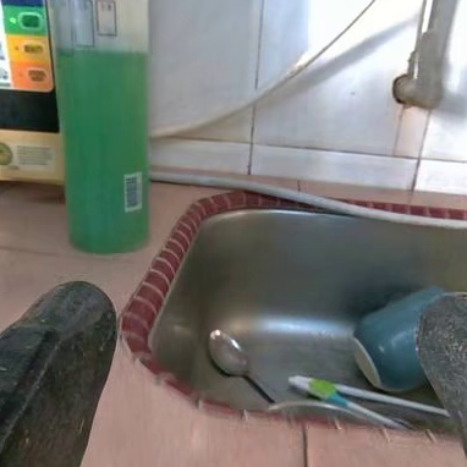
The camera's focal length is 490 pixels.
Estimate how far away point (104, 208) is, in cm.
33.9
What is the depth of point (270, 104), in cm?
54.8
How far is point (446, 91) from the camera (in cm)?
52.7
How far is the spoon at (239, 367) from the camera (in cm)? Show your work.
Actual size ≈ 8.9 cm
Opposite edges: (209, 337), (273, 401)
Size in pixels = √((273 - 209)² + (401 - 337)²) = 91 px
Depth = focal length × actual size / size in pixels = 490 × 8.9 / 91 = 47.9 cm
